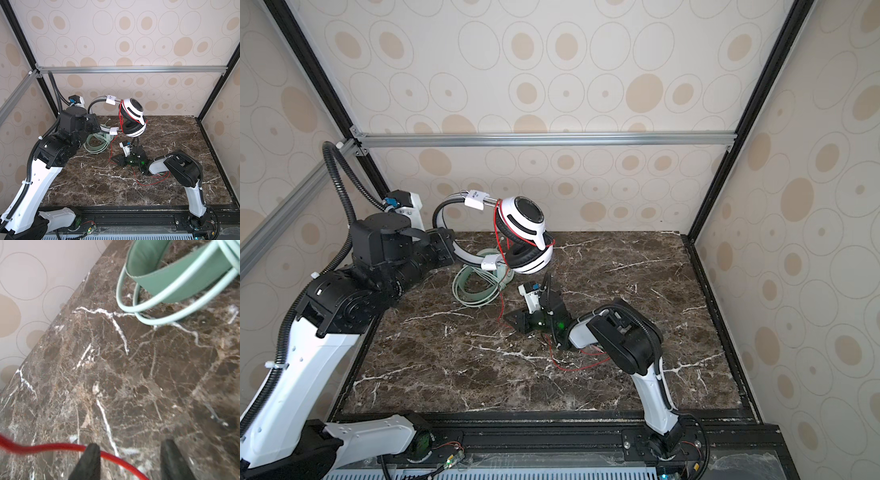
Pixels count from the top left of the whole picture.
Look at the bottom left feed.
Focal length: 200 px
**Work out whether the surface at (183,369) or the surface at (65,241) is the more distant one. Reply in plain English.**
The surface at (65,241).

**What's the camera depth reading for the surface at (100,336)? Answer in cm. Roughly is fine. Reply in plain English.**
Close to 29 centimetres.

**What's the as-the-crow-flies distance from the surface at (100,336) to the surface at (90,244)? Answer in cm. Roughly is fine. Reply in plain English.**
My estimate is 33 centimetres.

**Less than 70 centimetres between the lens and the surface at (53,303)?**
Yes.

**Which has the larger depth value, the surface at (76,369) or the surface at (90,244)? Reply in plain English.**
I think the surface at (90,244).

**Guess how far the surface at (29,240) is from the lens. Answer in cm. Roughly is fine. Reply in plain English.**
45 centimetres from the camera.

